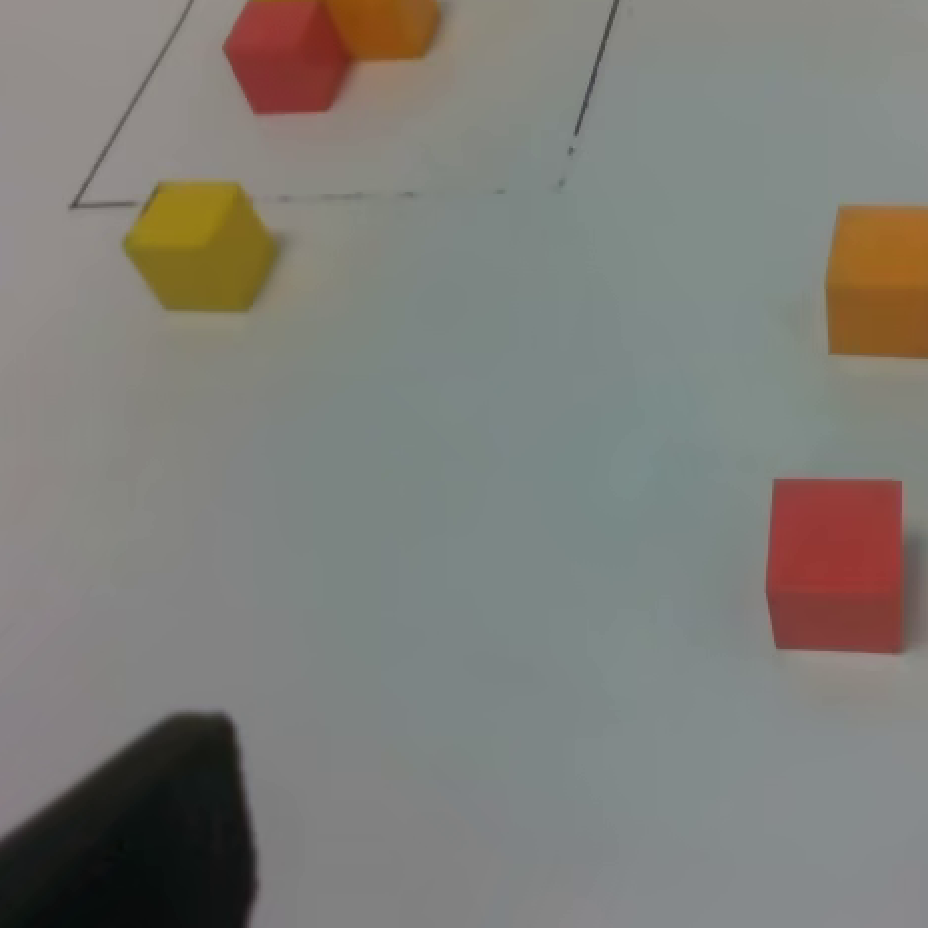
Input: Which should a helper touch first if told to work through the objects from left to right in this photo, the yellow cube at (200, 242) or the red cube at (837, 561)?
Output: the yellow cube
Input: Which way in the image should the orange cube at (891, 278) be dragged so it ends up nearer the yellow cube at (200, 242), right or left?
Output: left
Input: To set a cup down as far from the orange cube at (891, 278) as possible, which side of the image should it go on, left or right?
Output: left
